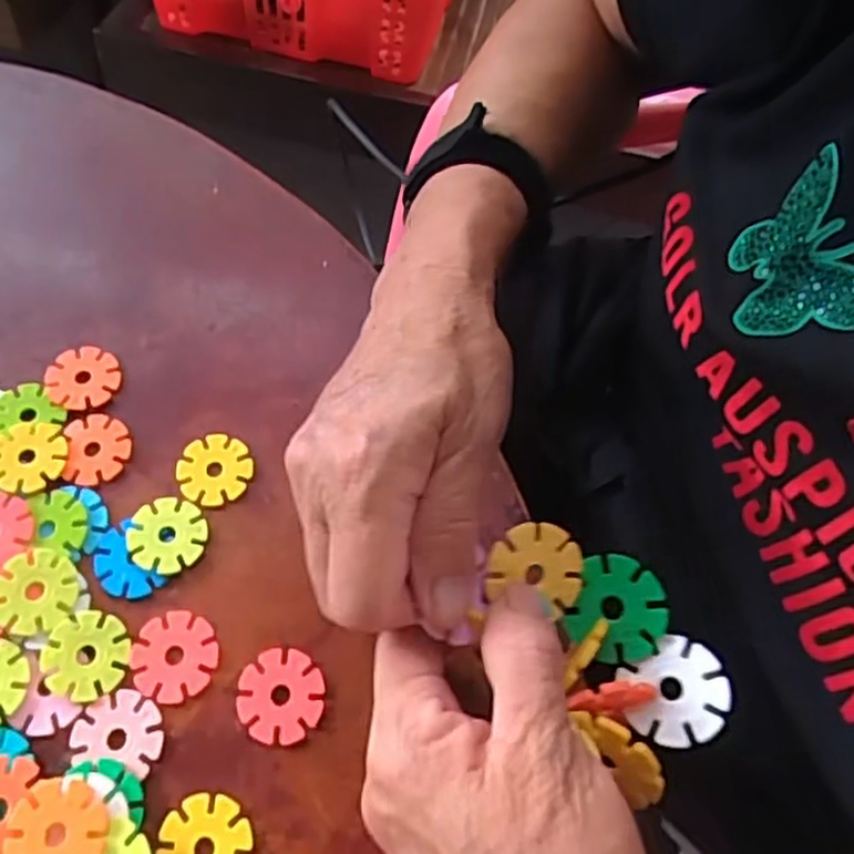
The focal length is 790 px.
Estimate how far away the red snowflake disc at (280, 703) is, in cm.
29.2
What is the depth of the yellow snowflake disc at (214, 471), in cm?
33.9
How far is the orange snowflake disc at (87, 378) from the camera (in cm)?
35.9
